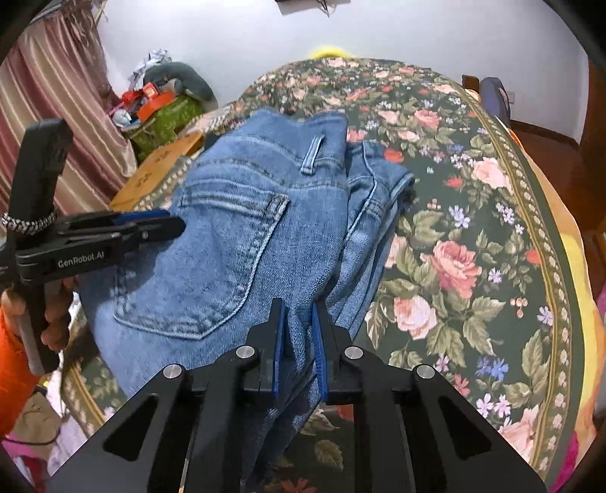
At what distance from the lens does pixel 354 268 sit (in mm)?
143

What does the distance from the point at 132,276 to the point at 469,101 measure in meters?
0.58

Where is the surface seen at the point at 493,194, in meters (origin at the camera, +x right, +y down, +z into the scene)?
(0.220, -0.064, 0.186)

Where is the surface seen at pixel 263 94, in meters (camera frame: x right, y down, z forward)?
(-0.103, -0.490, 0.605)

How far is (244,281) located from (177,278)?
0.06 metres

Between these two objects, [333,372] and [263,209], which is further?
[263,209]

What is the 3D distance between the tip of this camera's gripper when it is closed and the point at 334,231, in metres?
0.06

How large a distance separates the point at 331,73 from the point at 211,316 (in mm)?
696

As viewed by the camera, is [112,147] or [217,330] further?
[112,147]

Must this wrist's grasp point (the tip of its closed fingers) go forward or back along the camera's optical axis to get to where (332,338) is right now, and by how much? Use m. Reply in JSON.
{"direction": "back", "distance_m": 0.042}

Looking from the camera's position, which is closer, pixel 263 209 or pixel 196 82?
pixel 263 209

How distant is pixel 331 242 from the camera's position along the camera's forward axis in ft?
0.45

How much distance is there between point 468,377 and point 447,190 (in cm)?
19.8

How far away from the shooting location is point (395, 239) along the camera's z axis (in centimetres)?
20.3

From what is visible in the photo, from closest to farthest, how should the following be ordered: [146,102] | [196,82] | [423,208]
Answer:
1. [423,208]
2. [146,102]
3. [196,82]

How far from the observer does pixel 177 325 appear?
0.13 meters

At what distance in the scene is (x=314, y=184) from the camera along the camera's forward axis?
169mm

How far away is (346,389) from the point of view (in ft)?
0.20

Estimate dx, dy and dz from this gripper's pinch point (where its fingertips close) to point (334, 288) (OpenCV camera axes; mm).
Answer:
(21, -15, 6)

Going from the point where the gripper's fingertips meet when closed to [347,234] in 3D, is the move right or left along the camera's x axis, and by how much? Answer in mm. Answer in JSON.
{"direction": "right", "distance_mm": 32}

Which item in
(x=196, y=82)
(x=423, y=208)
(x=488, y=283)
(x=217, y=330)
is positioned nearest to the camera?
(x=217, y=330)

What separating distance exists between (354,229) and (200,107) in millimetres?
1923

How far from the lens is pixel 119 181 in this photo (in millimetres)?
1302

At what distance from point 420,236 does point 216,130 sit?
639 millimetres

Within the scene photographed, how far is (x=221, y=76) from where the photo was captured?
128.2 cm

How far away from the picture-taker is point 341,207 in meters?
0.15

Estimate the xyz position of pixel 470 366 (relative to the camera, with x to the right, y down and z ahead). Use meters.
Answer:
(0.119, 0.078, 0.111)
